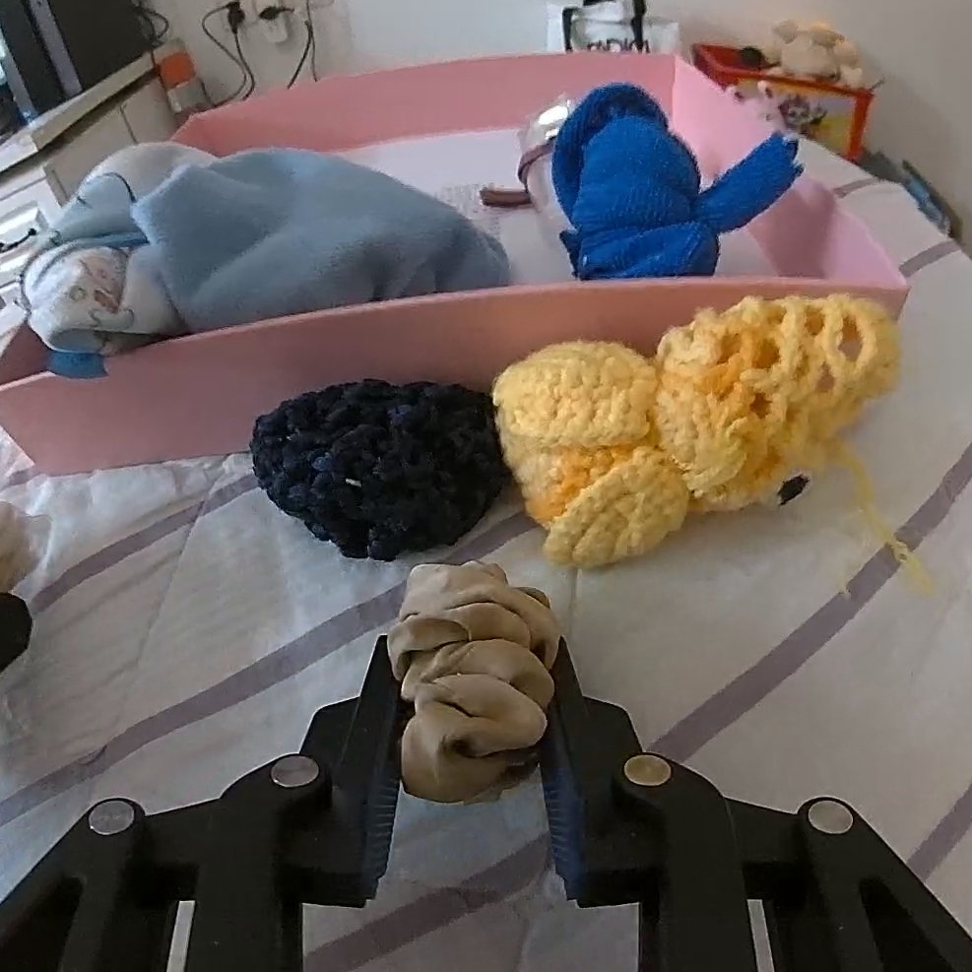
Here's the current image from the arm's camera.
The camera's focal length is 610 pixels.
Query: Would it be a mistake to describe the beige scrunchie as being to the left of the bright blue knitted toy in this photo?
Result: No
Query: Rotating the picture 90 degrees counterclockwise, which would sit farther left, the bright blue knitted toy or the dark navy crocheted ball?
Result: The bright blue knitted toy
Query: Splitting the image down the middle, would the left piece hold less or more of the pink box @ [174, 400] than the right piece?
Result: More
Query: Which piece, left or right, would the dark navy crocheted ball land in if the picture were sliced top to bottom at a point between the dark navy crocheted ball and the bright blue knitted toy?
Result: Left
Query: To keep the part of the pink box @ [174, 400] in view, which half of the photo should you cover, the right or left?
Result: Right
